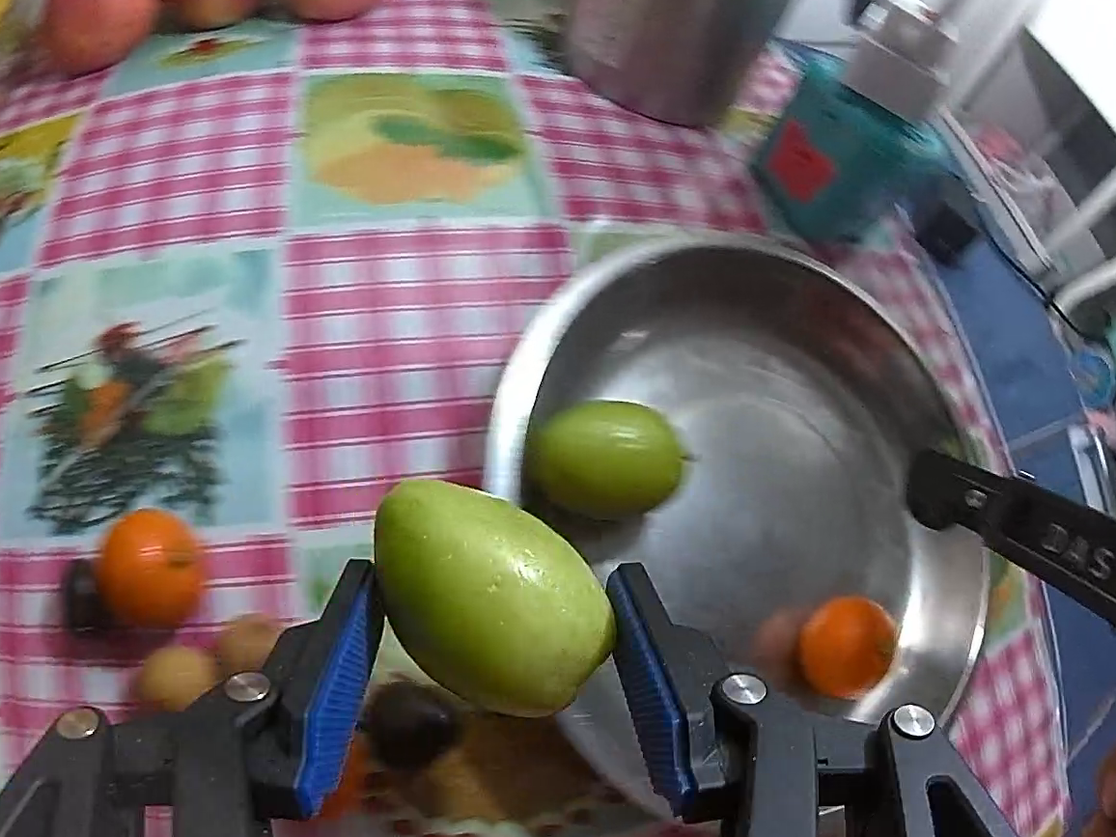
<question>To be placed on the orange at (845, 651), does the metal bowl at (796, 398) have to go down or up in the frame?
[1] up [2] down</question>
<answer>2</answer>
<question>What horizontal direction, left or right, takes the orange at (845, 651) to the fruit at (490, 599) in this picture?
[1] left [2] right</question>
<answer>1</answer>
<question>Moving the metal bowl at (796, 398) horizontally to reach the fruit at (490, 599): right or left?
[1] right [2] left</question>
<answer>2</answer>
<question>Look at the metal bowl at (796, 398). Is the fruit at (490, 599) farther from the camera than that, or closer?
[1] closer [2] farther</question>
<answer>1</answer>
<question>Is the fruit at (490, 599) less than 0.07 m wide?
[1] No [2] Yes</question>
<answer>2</answer>
